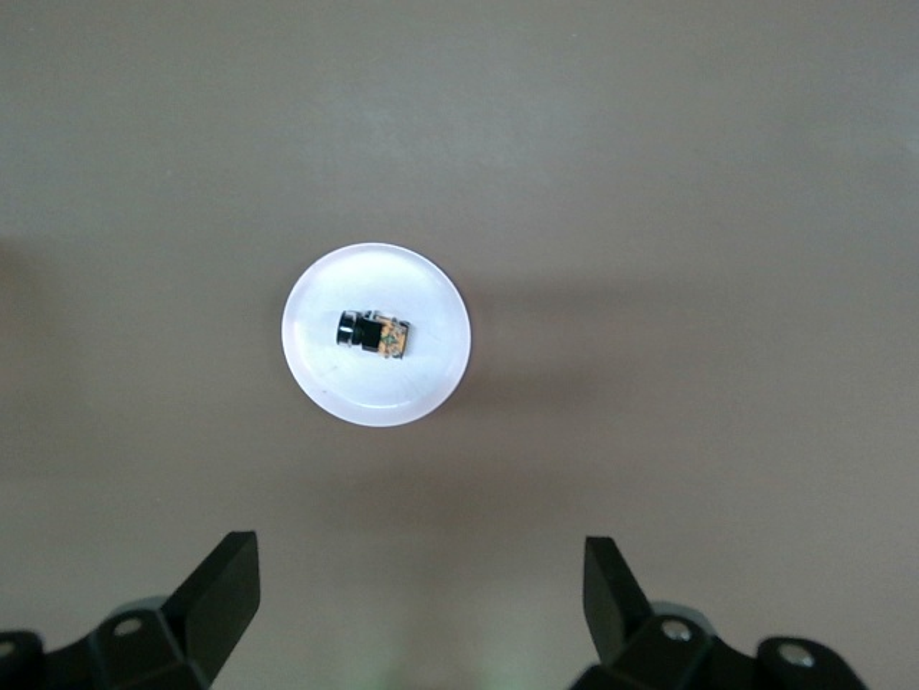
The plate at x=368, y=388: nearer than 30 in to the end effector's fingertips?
yes
